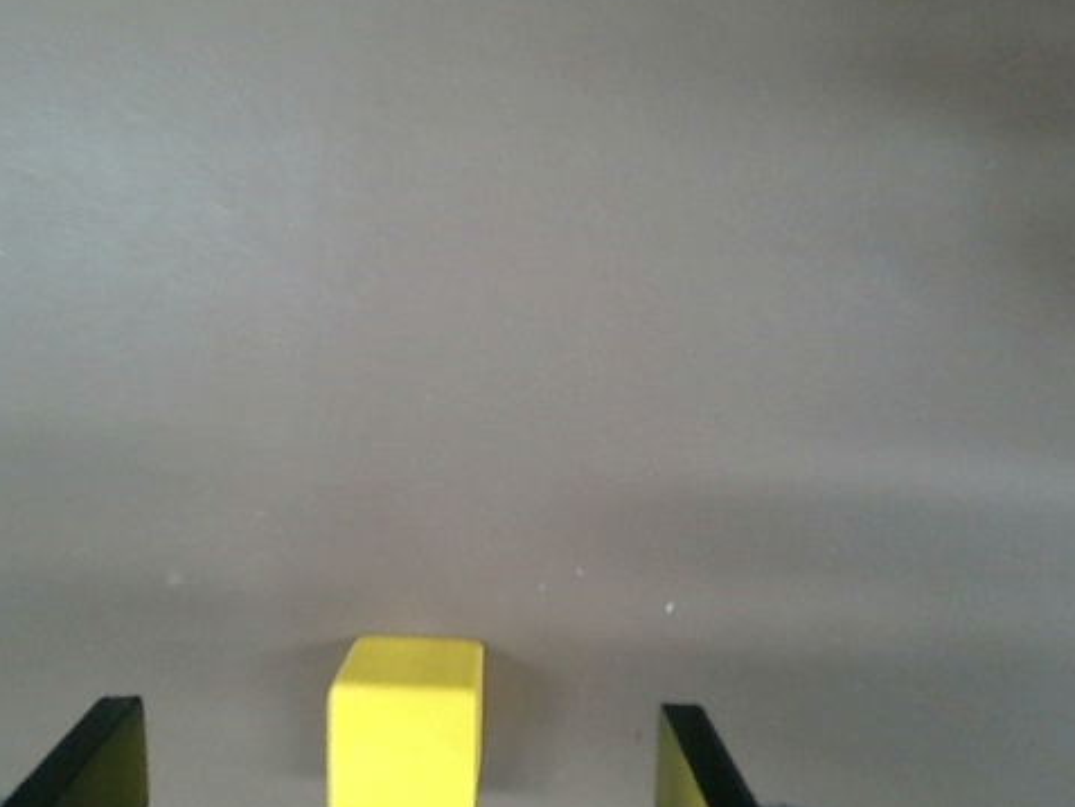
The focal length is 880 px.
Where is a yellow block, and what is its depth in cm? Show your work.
Location: (406, 733)
Endpoints: (324, 730), (484, 736)
Size in the image = √((484 − 324)² + (736 − 730)²) = 160 px
Actual size ≈ 5.3 cm
Depth = focal length × actual size / size in the image = 880 × 5.3 / 160 = 29.1 cm
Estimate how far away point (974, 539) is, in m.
0.319
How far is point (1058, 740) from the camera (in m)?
0.323
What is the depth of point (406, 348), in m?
0.325
